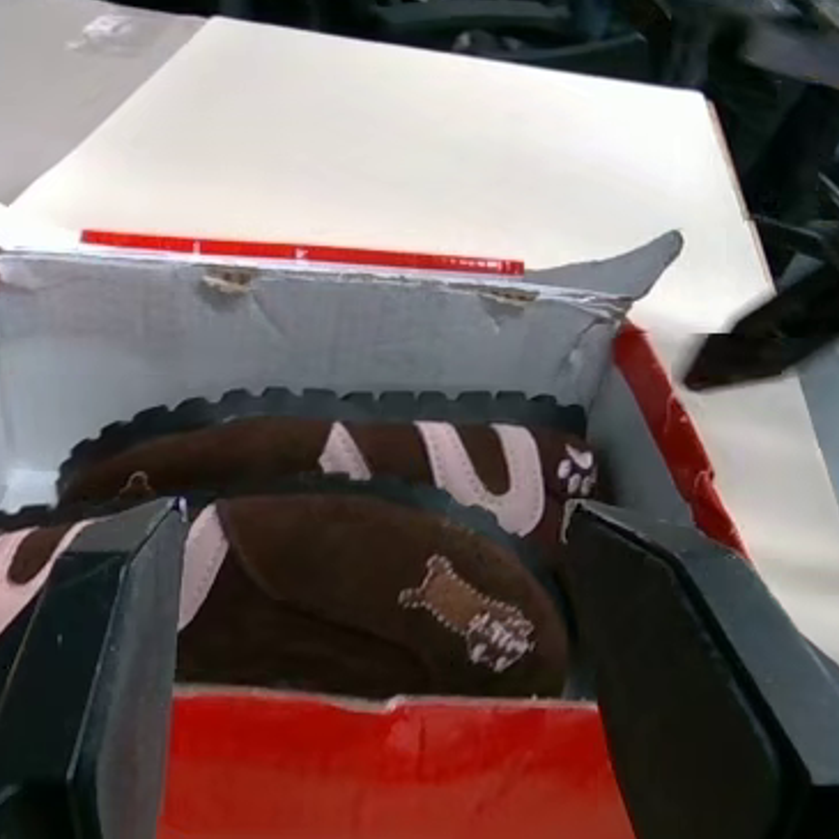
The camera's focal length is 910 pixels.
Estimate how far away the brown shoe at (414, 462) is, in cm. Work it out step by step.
Physical size ~ 13.9 cm
Endpoints: (107, 428), (596, 483)
Apparent size = sqrt((596 - 107)**2 + (483 - 428)**2) = 492 px
Distance from the camera = focal length * physical size / apparent size = 910 * 13.9 / 492 = 25.7 cm
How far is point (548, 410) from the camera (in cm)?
28.4
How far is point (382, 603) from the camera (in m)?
0.20
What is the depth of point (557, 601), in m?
0.22
